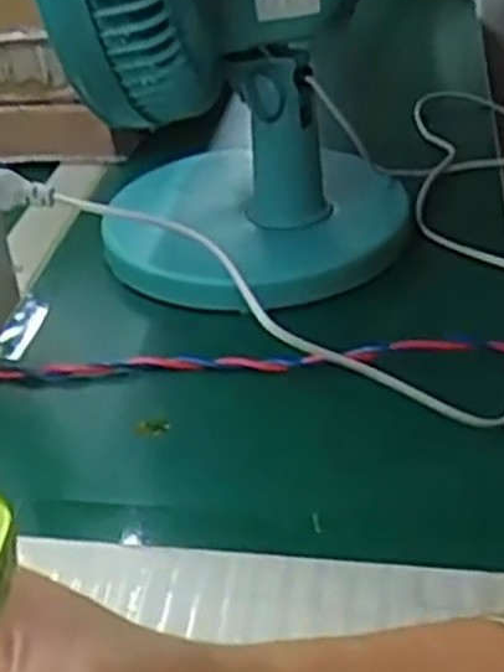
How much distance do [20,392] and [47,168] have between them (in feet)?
1.051

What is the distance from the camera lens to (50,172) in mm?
794

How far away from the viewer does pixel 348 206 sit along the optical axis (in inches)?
25.07

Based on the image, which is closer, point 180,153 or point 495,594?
point 495,594

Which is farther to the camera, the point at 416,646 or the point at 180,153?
the point at 180,153

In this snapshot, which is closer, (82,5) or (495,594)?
(495,594)

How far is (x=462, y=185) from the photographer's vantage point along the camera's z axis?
742mm

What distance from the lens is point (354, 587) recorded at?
391 millimetres

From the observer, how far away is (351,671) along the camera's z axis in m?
0.254

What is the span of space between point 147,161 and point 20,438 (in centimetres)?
33.4

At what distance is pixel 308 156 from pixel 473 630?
0.372m

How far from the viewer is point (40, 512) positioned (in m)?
0.451

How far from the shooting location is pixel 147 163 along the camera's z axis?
2.535ft

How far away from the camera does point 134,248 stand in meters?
0.592

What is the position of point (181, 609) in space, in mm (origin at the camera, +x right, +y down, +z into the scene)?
(-29, 111, 388)

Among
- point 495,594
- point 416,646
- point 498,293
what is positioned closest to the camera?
point 416,646

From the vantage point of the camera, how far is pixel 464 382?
47.9 centimetres

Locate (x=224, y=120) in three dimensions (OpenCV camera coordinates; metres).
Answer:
(-0.021, -0.160, 0.716)

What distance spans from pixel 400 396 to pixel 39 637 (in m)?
0.277

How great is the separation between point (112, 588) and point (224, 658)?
0.169 meters

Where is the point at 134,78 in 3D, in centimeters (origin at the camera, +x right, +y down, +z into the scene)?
(-6.4, -13.9, 51.9)

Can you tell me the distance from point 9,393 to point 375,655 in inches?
12.37

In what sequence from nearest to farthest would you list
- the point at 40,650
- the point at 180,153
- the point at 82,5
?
the point at 40,650 < the point at 82,5 < the point at 180,153
